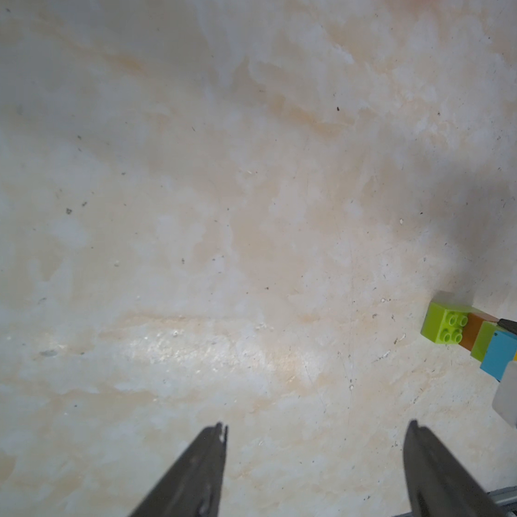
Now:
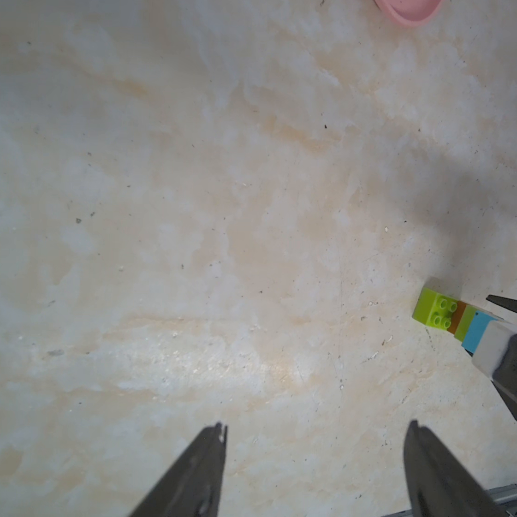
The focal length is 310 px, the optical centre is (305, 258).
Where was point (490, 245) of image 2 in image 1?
[510, 238]
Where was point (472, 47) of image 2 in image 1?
[498, 22]
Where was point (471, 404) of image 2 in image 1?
[485, 403]
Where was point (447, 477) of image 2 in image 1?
on the gripper
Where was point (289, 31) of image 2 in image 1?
[299, 1]
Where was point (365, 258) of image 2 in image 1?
[379, 252]
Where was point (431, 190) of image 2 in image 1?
[450, 179]
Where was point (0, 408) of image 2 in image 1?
out of view
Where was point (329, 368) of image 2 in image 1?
[338, 367]
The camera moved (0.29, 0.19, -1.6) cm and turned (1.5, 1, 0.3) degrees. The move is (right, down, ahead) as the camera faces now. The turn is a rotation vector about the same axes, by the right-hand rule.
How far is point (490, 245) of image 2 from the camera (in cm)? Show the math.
Match in image 1: (510, 238)
Lens distortion: small
With the camera's turn undone = (510, 238) rotated by (-1.5, -1, -0.3) degrees = (502, 245)
Parallax in x = 502 - 490 = 12 px
Pixels from centre = 502 - 305 = 197 px
Depth = (focal length * move right - pixels from centre * move ahead) / parallax = (310 * 0.29 - 197 * (-1.6)) / 12 = (89.9 - (-315.2)) / 12 = 405.1 / 12 = 33.8 cm
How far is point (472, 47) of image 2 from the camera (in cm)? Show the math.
Match in image 1: (498, 22)
Lens distortion: small, but non-square pixels can throw off triangulation
Depth by eye: about 26.6 cm
